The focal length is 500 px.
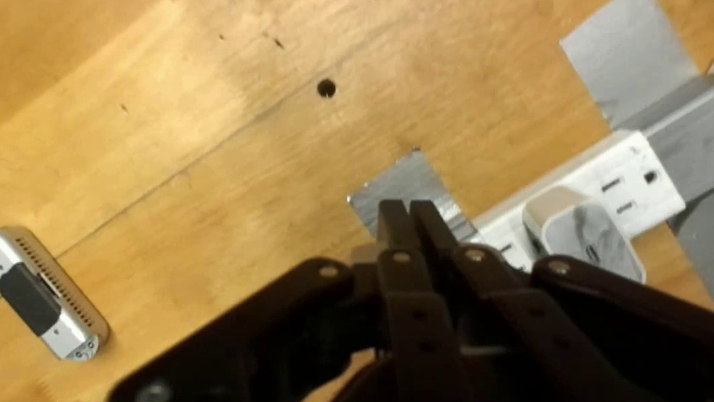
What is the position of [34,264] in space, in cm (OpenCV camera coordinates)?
(-17.7, 3.5, 26.4)

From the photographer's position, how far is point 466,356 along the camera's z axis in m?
0.094

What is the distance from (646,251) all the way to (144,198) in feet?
0.889

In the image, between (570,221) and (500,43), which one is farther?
(500,43)

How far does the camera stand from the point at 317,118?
26.3 centimetres

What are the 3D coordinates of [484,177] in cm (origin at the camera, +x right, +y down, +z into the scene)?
(6.7, -1.2, 26.4)

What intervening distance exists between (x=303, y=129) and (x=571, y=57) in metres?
0.140

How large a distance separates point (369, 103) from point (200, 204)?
0.107 metres

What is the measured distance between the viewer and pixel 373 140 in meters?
0.264

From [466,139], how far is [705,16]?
126 mm

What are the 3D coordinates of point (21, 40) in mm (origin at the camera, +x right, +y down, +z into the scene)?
(-182, -87, 265)

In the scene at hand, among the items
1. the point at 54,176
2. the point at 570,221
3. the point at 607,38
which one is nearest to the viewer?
the point at 570,221

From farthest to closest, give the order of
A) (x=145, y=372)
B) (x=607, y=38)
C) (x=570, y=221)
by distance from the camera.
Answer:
(x=607, y=38), (x=570, y=221), (x=145, y=372)

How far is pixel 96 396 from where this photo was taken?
28.8cm

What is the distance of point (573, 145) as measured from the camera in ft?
0.854

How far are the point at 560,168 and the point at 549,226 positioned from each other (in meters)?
0.069

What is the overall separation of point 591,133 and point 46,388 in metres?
0.341

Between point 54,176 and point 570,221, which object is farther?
point 54,176

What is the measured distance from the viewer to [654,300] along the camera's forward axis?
0.111 meters

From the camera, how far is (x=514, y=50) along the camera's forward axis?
0.255 meters

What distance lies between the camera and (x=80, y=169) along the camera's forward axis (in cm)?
27.3

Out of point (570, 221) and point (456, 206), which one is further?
point (456, 206)

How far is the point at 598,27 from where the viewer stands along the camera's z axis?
252 millimetres
